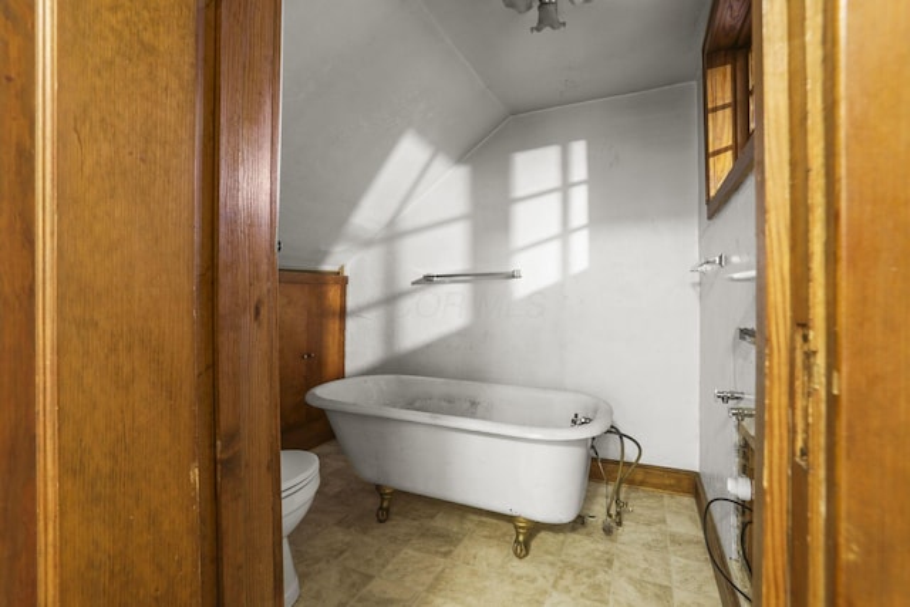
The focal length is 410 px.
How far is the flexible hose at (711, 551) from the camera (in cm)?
108.1
